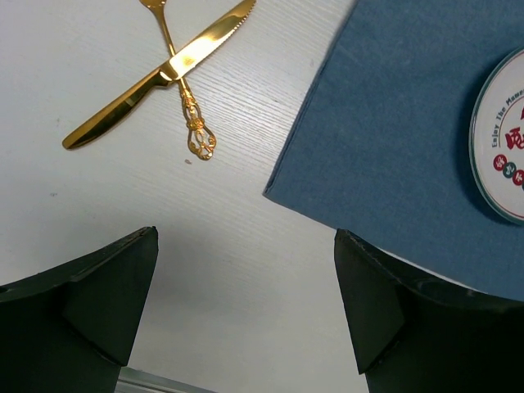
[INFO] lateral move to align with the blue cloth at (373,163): Right: 12.6 cm
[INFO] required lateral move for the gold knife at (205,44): Left
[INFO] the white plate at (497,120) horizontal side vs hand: Right
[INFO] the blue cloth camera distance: 33.0 cm
